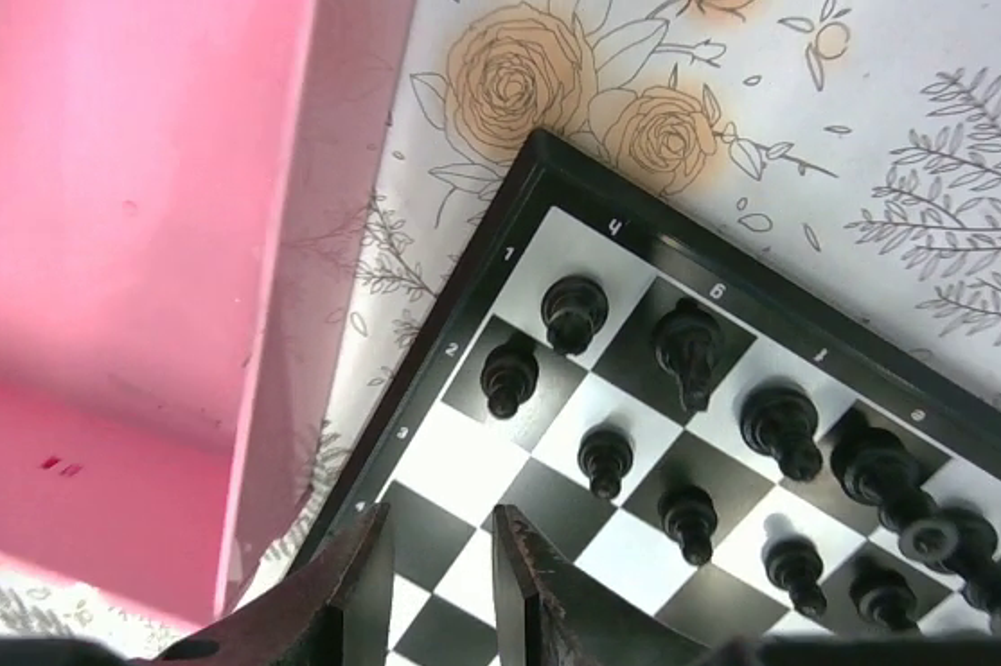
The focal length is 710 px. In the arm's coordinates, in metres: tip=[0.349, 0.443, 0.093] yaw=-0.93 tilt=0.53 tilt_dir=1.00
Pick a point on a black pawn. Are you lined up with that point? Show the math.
Black pawn: at (687, 516)
Spot straight below the gripper: (485, 419)
Offset right in the picture ≈ 0.059 m
Offset up in the picture ≈ -0.024 m
Picture right, in the arm's axes = (cos(yaw), sin(yaw)) = (cos(-0.93), sin(-0.93)) = (0.598, -0.802)
Picture up, in the arm's axes = (-sin(yaw), cos(yaw)) = (0.802, 0.598)
Move = offset right * picture right + offset up * picture up = 0.059 * (0.598, -0.802) + (-0.024) * (0.802, 0.598) = (0.016, -0.062) m
New position = tip + move = (0.349, 0.443) + (0.016, -0.062) = (0.365, 0.381) m
Length of the move = sqrt(0.016^2 + (-0.062)^2) = 0.064 m
Lined up (within 0.02 m)? 0.064 >= 0.02, so no
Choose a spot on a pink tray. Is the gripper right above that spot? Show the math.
Pink tray: at (117, 185)
Spot straight below the gripper: (485, 419)
Offset right in the picture ≈ -0.115 m
Offset up in the picture ≈ 0.066 m
Picture right, in the arm's axes = (cos(yaw), sin(yaw)) = (cos(-0.93), sin(-0.93)) = (0.598, -0.802)
Picture up, in the arm's axes = (-sin(yaw), cos(yaw)) = (0.802, 0.598)
Move = offset right * picture right + offset up * picture up = -0.115 * (0.598, -0.802) + 0.066 * (0.802, 0.598) = (-0.016, 0.132) m
New position = tip + move = (0.349, 0.443) + (-0.016, 0.132) = (0.333, 0.575) m
Length of the move = sqrt((-0.016)^2 + 0.132^2) = 0.133 m
Lined up (within 0.02 m)? 0.133 >= 0.02, so no
